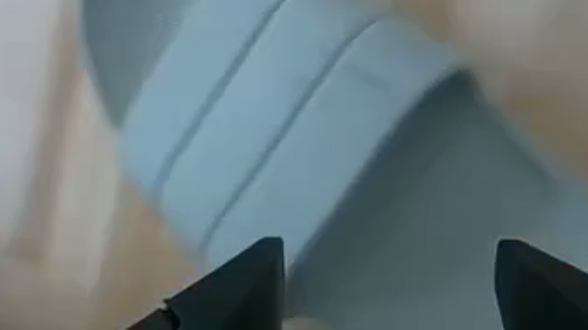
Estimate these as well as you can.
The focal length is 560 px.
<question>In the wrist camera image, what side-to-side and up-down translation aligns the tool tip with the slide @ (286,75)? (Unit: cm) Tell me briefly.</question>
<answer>Approximately 2.6 cm to the left and 2.4 cm up.</answer>
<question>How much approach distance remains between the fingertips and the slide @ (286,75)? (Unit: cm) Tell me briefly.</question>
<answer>About 6.7 cm, forward only.</answer>
